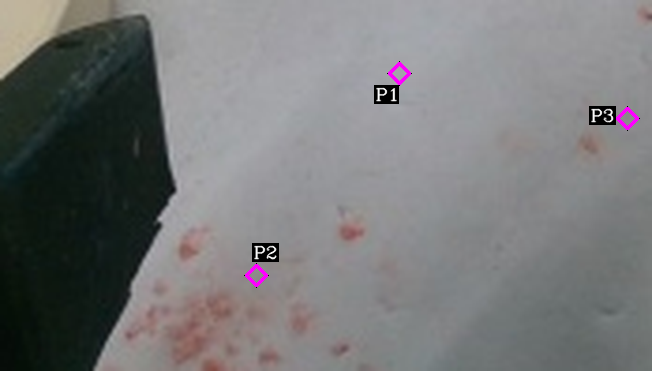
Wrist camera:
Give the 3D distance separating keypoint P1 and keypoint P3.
Best guess: 4.6 centimeters.
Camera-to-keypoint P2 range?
I'd say 15.4 centimeters.
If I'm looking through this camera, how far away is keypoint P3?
It's 14.0 centimeters away.
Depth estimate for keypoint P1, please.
Estimated at 16.1 centimeters.
